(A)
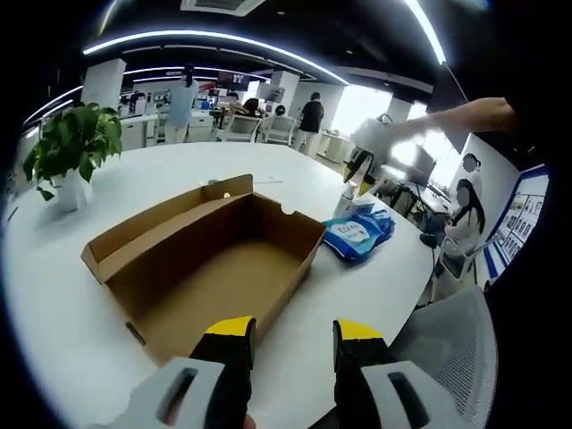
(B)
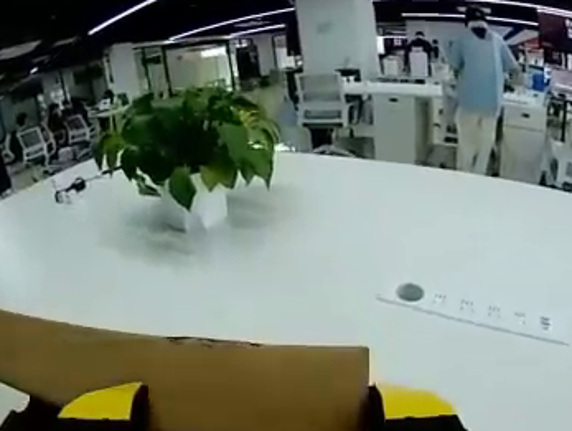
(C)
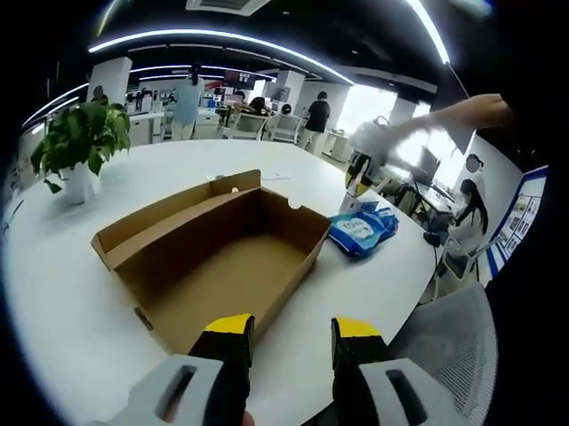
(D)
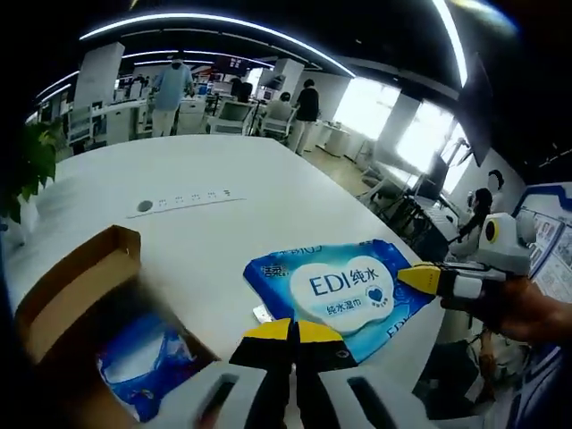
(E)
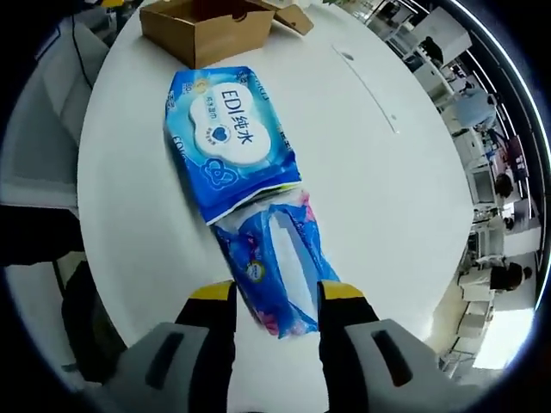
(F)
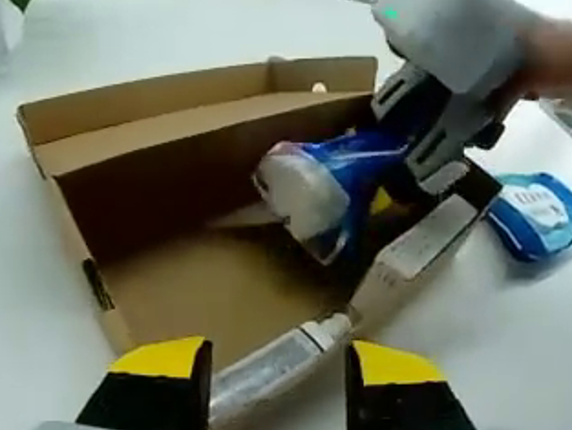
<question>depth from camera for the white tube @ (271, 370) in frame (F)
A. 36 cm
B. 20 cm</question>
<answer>B</answer>
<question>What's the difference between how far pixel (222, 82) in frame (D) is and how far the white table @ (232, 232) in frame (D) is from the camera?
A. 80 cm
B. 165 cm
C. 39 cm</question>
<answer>B</answer>
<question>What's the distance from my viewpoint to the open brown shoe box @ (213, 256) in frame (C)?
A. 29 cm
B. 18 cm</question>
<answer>A</answer>
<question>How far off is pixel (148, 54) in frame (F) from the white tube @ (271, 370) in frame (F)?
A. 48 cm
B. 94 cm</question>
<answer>A</answer>
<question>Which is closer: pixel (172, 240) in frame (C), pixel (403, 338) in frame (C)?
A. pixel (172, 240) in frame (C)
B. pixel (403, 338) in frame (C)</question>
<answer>A</answer>
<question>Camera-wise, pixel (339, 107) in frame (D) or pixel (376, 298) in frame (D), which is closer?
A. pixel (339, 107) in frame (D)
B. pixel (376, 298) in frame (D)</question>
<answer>B</answer>
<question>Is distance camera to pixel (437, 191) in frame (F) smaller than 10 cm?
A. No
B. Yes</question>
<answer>A</answer>
